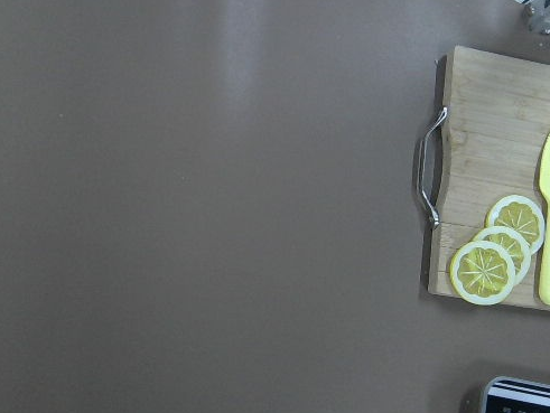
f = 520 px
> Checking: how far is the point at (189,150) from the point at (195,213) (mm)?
56 millimeters.
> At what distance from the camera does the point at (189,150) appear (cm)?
46.1 centimeters.
